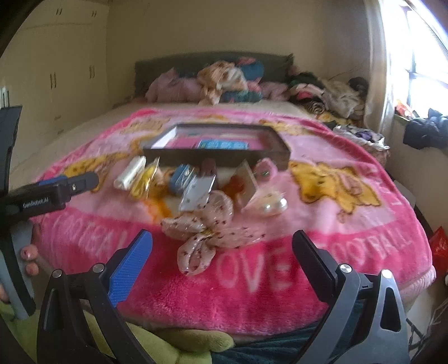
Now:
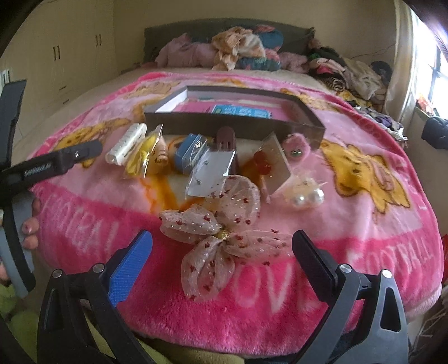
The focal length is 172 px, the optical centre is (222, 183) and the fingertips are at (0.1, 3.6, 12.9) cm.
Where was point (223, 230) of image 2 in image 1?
[207, 230]
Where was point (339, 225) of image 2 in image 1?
[301, 224]
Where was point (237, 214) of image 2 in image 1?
[216, 217]
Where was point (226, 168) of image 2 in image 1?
[208, 189]
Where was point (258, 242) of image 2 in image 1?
[232, 235]
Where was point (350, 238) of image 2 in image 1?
[311, 232]
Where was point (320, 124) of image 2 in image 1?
[287, 148]
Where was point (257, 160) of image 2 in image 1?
[232, 182]
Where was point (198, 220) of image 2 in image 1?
[189, 222]
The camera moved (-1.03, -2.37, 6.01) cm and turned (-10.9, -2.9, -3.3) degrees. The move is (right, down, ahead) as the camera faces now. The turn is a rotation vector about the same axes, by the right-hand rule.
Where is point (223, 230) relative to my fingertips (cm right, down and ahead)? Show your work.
In image 1: (207, 230)
Lens distortion: small
Corrected for the turn = (207, 230) rotated by (10.9, 2.9, 3.3) degrees = (214, 195)
Shift in y = 195 - 230 = -35 px
Pixels from centre = 195 - 183 = 12 px
Depth = (focal length * move down - pixels from centre * move ahead) / shift = (172 * (-2.37) - 12 * 6.01) / (-35) = (-407.64 - 72.12) / (-35) = -479.76 / (-35) = 13.7 cm
Right of the camera = (x - centre x) * depth / focal length = (223 - 222) * 13.7 / 172 = 0.1 cm
Down from the camera = (y - centre y) * depth / focal length = (230 - 183) * 13.7 / 172 = 3.7 cm
Offset = (right, down, depth) - fingertips = (0.1, 3.7, 13.7) - (0.1, 3.6, 12.9) = (0.0, 0.1, 0.8) cm
Between the fingers? maybe
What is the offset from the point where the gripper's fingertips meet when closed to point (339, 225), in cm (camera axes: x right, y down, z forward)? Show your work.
In image 1: (301, 224)
Lens distortion: too large to triangulate
Depth ~ 14.9 cm
Right of the camera ~ 12.5 cm
Down from the camera ~ 4.5 cm
Offset = (right, down, depth) - fingertips = (12.5, 4.5, 14.9) - (0.1, 3.6, 12.9) = (12.4, 0.9, 2.0) cm
Between the fingers? no
